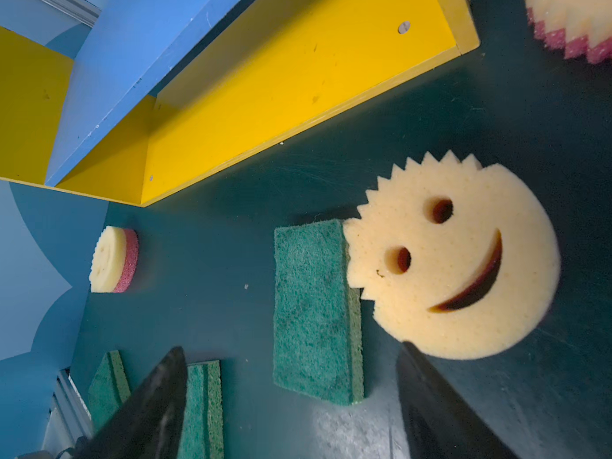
The span of the toothed smiley sponge at <455, 264> from edge to edge is 0.097 m.
The camera is separated from the pink-backed round sponge at <130, 262> by 0.484 m.
From the lens, the toothed smiley sponge at <455, 264> is about 0.151 m away.
